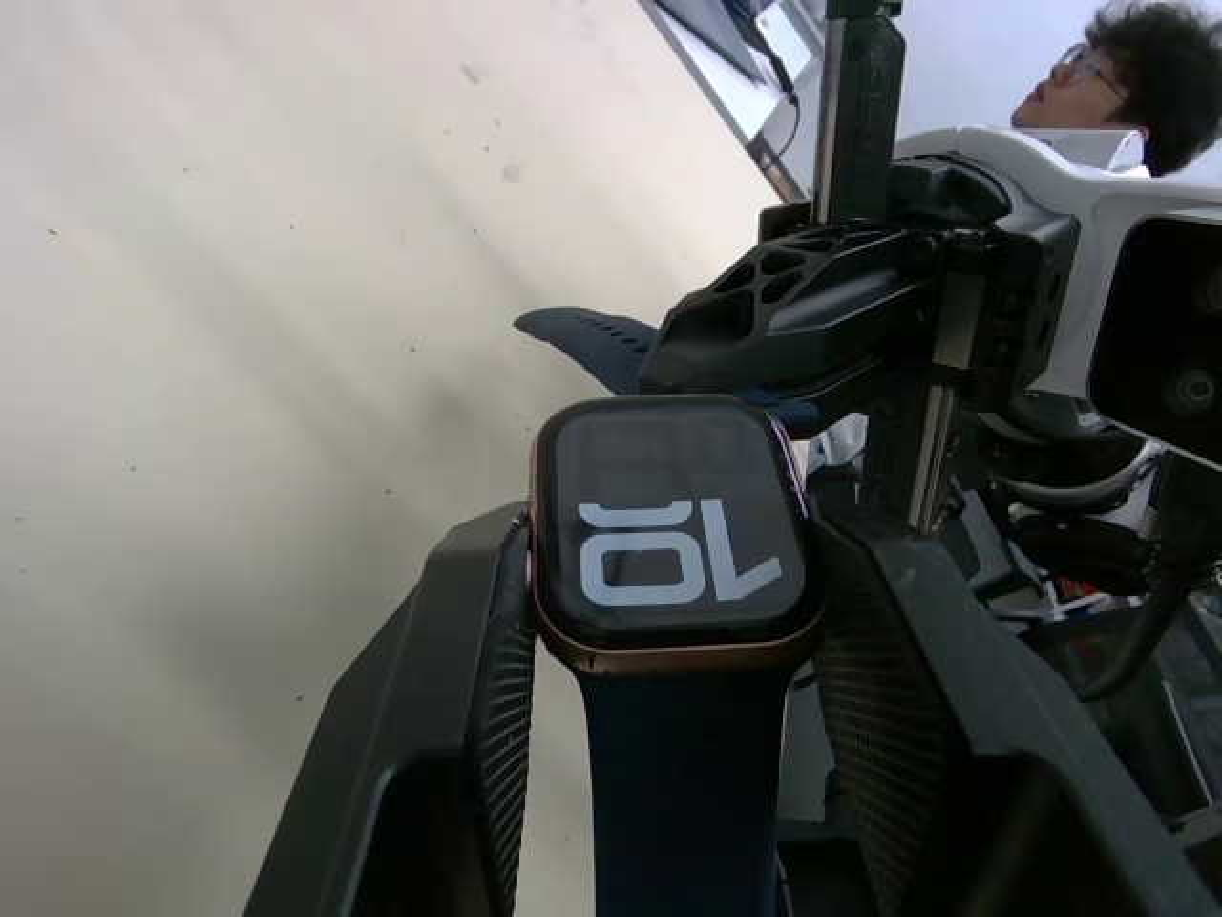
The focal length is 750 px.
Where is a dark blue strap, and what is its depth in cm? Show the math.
Location: (684, 746)
Edges: (592, 794), (776, 794)
Span in the image = 776 - 592 = 184 px
Actual span ≈ 2.2 cm
Distance = focal length · actual span / span in the image = 750 · 2.2 / 184 = 9.0 cm
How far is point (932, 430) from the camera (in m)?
0.160
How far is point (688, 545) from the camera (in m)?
0.090
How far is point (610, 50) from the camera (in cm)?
47.6
